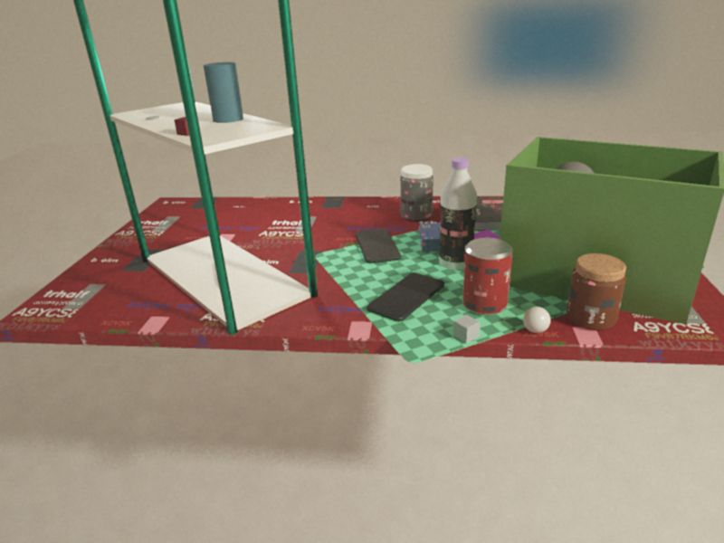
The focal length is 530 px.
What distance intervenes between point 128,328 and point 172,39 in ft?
1.552

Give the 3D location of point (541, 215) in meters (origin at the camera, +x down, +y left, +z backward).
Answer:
(-0.091, -0.293, -0.861)

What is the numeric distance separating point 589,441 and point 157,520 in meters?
1.372

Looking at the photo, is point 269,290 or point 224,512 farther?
point 224,512

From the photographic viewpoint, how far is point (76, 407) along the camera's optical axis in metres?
1.998

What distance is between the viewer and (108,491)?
164.6 cm

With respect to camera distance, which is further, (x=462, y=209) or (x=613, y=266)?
(x=462, y=209)

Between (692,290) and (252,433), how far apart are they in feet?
4.814

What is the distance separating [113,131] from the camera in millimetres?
980

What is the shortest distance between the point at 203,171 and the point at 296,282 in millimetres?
312

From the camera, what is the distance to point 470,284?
0.854 meters

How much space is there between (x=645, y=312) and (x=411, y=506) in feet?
3.251

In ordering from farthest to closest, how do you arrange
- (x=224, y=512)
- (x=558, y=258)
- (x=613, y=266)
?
(x=224, y=512) → (x=558, y=258) → (x=613, y=266)

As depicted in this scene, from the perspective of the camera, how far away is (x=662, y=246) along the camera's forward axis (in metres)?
0.788

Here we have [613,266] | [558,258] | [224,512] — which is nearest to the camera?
[613,266]

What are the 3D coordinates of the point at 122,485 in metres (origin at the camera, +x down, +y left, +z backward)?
(0.674, 0.754, -1.665)

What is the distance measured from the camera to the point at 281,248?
3.729 ft

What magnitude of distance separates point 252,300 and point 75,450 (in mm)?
1305

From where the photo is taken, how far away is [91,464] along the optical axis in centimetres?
174.6

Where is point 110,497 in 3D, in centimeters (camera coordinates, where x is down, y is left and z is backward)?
(69.5, 77.3, -162.7)

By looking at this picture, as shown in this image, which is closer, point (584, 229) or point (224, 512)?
point (584, 229)

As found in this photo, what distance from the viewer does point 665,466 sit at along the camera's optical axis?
163.4 centimetres

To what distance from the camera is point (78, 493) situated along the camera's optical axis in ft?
5.396
